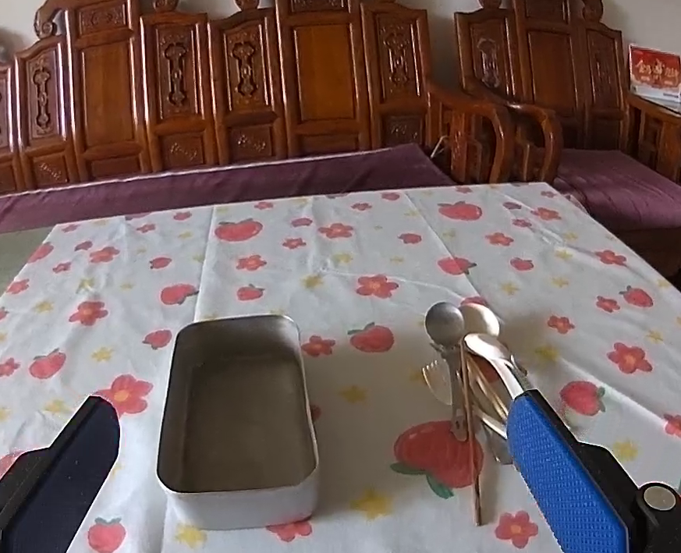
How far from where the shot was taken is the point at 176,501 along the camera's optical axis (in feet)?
0.99

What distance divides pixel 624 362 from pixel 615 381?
0.126 ft

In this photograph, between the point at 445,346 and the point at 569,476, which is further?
the point at 445,346

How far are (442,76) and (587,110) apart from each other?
55.9 centimetres

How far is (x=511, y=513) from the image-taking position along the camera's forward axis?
0.33 m

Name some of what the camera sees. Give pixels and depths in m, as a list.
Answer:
- carved wooden sofa (235, 99): 1.394 m
- empty rectangular metal tin (239, 419): 0.429 m

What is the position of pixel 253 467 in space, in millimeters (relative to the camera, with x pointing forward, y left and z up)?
(381, 73, -163)

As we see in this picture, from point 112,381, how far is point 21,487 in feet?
1.47

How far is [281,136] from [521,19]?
3.032 ft

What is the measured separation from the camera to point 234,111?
1.40 meters

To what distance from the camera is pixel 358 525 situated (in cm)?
33.4

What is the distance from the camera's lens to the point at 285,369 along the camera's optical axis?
487 mm

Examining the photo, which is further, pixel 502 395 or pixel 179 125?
pixel 179 125

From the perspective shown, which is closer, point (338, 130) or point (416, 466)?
point (416, 466)

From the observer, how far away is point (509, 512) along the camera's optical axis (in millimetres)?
334

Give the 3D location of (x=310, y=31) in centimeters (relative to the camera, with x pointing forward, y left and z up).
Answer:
(135.5, 8.5, 76.1)

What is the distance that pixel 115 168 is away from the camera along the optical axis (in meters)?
1.41

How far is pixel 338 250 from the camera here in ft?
2.32
